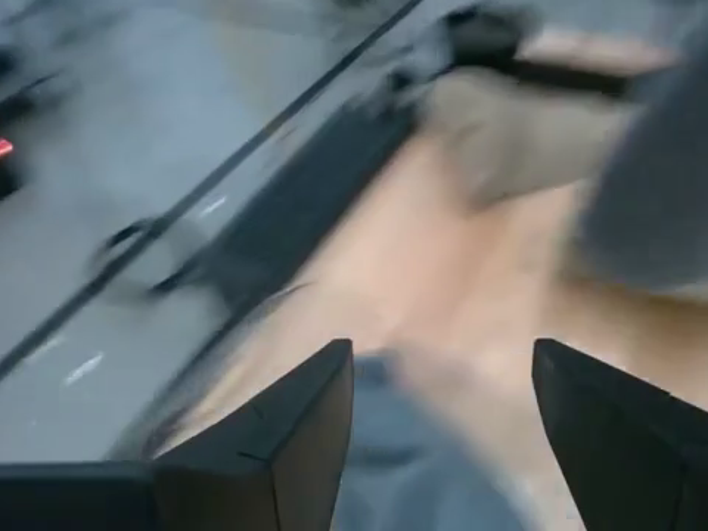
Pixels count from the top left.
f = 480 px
camera to the point at (70, 272) distance pls
A. 10.92 m
B. 3.32 m
C. 6.02 m
D. 1.83 m
D. 1.83 m
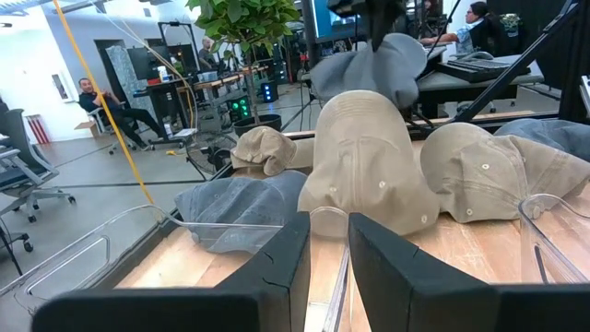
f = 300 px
camera to the point at (563, 29) distance pls
A. 0.58 m
B. 1.12 m
A. 0.58 m
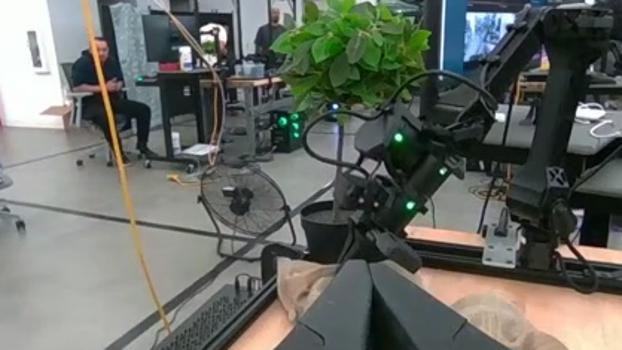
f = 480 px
camera to the point at (128, 115) distance pls
A. 5.02 m
B. 20.20 m
C. 10.07 m
D. 40.54 m
A. 5.02 m
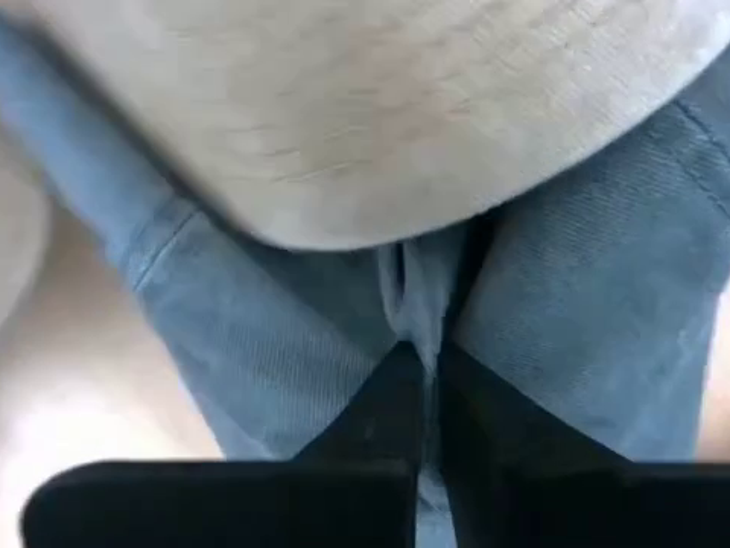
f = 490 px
camera to the point at (650, 274) distance pls
A. 0.39 m
B. 0.20 m
C. 0.11 m
D. 0.05 m
C. 0.11 m
